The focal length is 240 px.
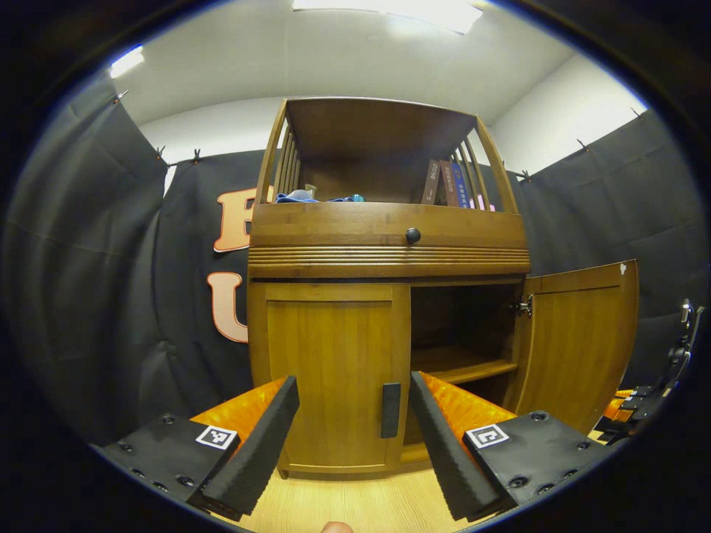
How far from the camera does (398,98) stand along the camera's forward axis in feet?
5.59

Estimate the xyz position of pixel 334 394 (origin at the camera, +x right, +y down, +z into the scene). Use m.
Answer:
(-0.035, 0.246, 0.348)

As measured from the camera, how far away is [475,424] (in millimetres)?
72

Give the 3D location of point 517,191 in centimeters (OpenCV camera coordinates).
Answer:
(88.9, -47.2, 102.3)

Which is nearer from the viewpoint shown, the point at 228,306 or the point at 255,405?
the point at 255,405

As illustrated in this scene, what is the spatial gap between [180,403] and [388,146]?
4.679 ft

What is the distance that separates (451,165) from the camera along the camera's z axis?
667mm

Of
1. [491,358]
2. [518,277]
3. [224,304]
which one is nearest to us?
[518,277]

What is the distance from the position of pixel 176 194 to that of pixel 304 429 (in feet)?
3.83

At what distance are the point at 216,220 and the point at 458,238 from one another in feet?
2.99

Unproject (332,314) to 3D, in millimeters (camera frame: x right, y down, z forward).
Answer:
(-37, 87, 366)

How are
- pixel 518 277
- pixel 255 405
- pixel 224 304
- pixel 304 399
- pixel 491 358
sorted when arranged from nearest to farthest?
pixel 255 405
pixel 304 399
pixel 518 277
pixel 491 358
pixel 224 304

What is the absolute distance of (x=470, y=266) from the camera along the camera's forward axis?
0.39m

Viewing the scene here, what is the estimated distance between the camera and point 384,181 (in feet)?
2.74

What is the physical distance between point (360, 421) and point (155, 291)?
0.92m

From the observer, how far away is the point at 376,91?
1625 millimetres

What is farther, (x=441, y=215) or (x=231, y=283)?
(x=231, y=283)

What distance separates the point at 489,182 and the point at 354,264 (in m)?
0.94

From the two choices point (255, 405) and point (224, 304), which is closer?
point (255, 405)

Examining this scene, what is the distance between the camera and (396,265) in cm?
37.8

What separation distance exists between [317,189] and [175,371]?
40.14 inches

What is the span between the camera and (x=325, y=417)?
0.34m

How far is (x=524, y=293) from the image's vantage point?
15.23 inches
